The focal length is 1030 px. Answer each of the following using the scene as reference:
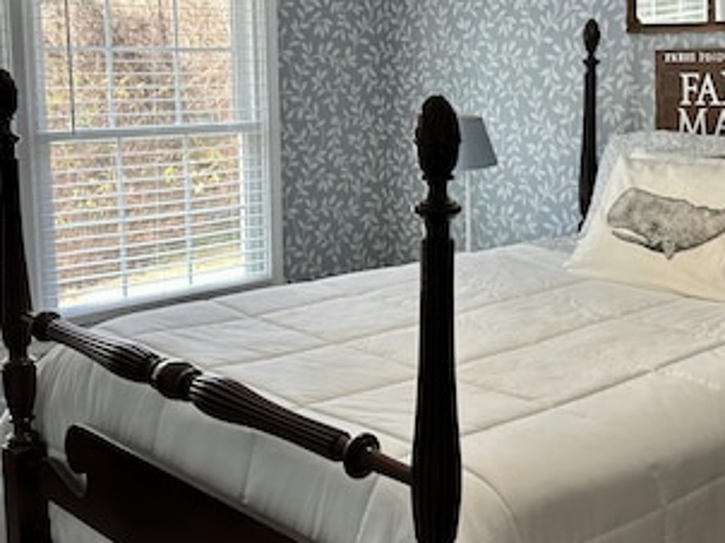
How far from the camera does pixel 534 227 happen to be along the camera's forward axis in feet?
14.1

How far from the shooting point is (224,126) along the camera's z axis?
14.7ft

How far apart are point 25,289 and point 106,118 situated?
5.83 feet

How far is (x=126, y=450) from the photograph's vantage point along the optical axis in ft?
7.20

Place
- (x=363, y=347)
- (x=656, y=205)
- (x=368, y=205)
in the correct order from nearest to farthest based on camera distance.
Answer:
(x=363, y=347) → (x=656, y=205) → (x=368, y=205)

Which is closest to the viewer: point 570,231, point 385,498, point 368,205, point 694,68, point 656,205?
point 385,498

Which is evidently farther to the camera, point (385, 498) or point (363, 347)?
point (363, 347)

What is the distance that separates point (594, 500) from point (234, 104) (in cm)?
319

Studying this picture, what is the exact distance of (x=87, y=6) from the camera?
4.08 metres

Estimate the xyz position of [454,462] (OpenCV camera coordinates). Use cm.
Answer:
(13, 27, 147)

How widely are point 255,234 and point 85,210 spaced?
785mm

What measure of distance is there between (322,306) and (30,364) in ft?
2.44

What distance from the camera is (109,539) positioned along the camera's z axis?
2.31 metres

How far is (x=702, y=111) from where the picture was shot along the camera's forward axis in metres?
3.49

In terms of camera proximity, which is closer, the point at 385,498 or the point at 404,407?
the point at 385,498

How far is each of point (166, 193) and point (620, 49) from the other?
1950mm

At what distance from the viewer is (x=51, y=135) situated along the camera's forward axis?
13.3ft

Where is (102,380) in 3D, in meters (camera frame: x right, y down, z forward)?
(-0.57, 0.24, 2.38)

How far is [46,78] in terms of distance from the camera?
403 cm

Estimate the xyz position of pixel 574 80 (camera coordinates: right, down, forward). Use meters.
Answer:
(0.85, -0.76, 4.02)

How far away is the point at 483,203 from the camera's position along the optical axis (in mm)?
4509

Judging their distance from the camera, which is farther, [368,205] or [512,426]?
[368,205]

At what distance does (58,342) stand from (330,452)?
3.49 ft
